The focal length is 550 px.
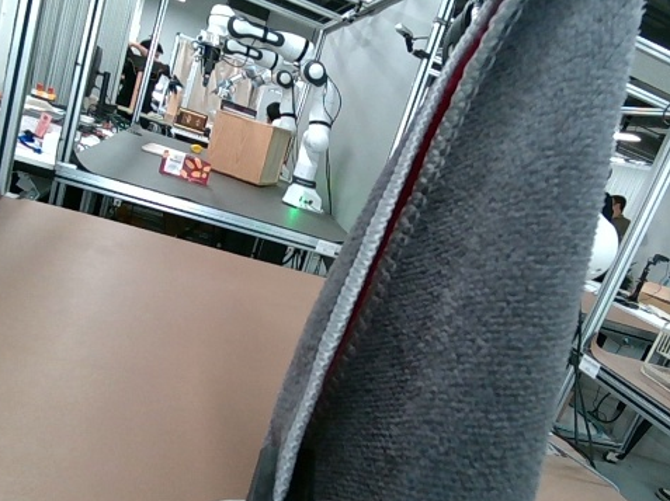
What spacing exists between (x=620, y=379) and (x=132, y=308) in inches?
53.25

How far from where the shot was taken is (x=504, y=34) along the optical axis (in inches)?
5.73

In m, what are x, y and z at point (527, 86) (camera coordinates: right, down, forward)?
(0.051, -0.043, 0.147)

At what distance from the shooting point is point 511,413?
0.471ft

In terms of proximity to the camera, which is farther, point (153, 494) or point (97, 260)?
point (97, 260)

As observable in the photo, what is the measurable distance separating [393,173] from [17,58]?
4.401 feet

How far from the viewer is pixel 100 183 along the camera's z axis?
1880mm

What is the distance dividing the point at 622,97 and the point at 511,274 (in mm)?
54

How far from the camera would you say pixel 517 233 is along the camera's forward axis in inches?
5.68

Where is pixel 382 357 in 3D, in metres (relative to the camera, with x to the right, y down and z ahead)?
(0.014, 0.030, 0.154)

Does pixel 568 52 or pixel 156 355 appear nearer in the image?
pixel 568 52

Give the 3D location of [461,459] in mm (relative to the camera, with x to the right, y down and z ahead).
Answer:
(34, 56, 144)

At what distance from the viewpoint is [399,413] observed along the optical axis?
150 mm

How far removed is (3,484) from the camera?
462 mm

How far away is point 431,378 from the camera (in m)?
0.148

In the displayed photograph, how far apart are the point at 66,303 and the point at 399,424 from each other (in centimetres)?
83.5

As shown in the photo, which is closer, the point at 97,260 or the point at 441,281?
the point at 441,281

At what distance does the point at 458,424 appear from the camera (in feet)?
0.474

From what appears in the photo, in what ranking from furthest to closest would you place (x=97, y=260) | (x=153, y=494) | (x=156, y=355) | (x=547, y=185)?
1. (x=97, y=260)
2. (x=156, y=355)
3. (x=153, y=494)
4. (x=547, y=185)

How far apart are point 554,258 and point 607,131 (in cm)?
3.6

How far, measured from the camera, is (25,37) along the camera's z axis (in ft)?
3.911

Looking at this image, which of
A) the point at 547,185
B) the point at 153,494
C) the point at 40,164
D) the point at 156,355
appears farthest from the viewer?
the point at 40,164

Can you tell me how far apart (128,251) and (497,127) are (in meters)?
1.191
